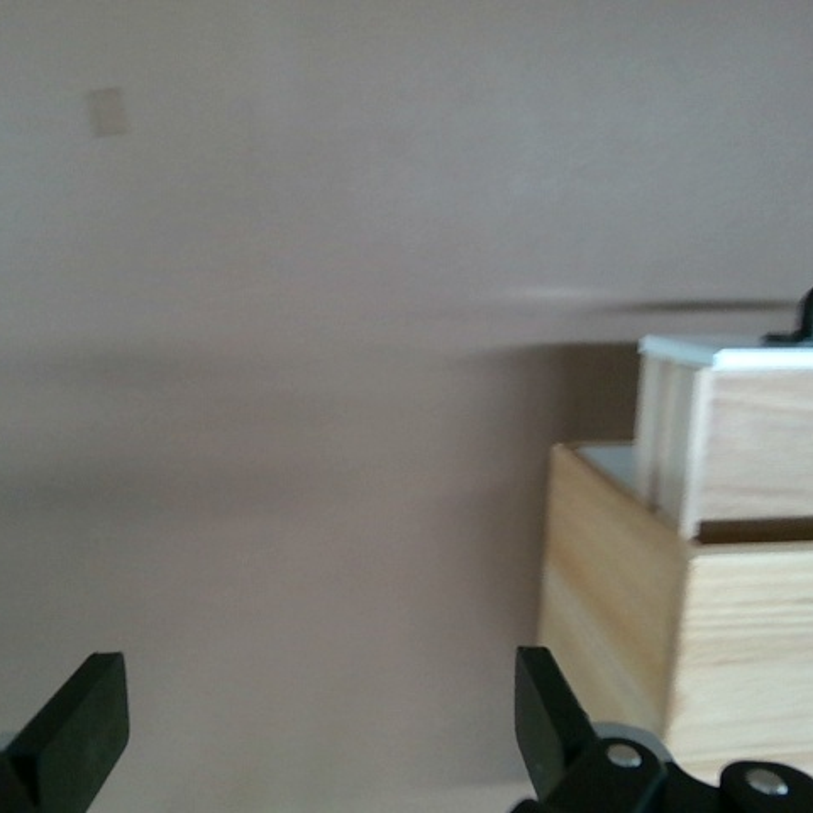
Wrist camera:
Q1. How far laterally do the gripper fingers have to travel to be aligned with the handle? [cm] Answer in a sentence.
A1. Centering the tool tip on the handle calls for a sideways translation of 26.4 cm to the right.

Q2. Give the distance from the end effector fingertips to the box seen at (754,431). [cm] Answer in a sentence.
A2. Distance from the claw tips to the box seen at (754,431) is estimated at 30.1 cm.

Q3. In gripper-forward terms, how far away is the handle from the tips? [cm] Answer in a sentence.
A3. Moving straight along its axis, the tool tip reaches the level of the handle after 21.6 cm.

